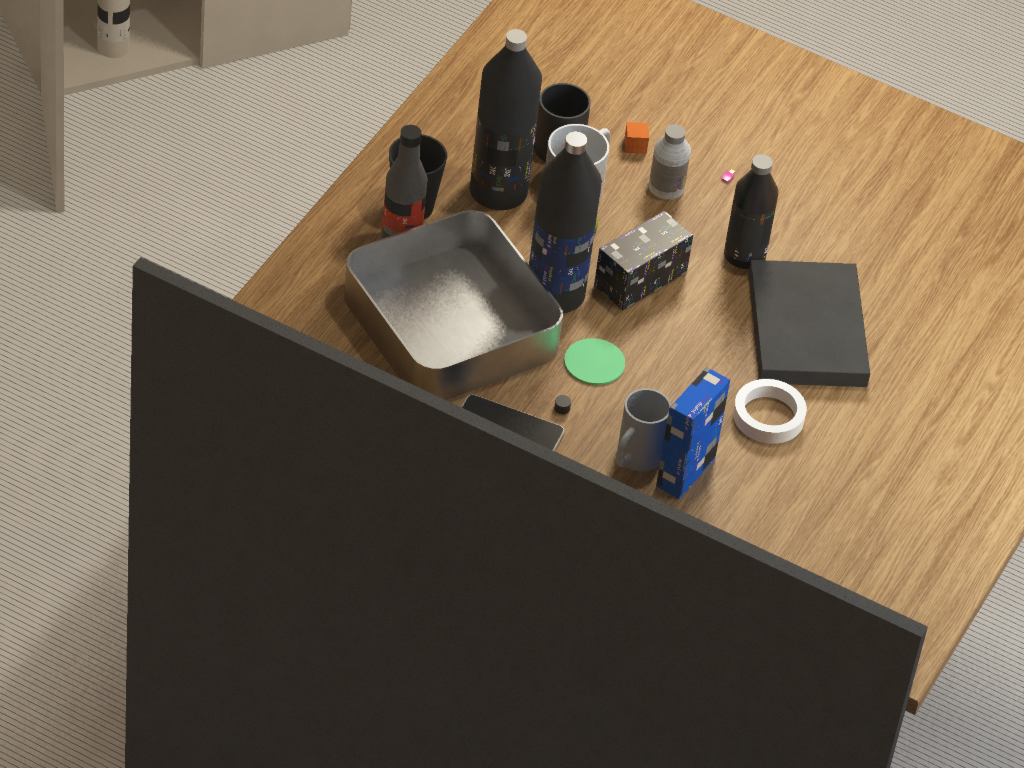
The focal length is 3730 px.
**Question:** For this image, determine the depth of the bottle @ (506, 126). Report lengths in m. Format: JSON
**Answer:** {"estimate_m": 5.45}

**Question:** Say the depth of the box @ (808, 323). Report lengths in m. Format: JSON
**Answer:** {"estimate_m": 5.43}

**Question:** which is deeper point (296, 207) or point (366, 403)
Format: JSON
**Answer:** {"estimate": "point (296, 207)"}

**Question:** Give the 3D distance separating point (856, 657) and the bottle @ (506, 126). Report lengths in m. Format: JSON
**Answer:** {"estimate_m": 1.07}

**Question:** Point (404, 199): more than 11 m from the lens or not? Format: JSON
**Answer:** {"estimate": false}

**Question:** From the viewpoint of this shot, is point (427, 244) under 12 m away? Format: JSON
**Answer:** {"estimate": true}

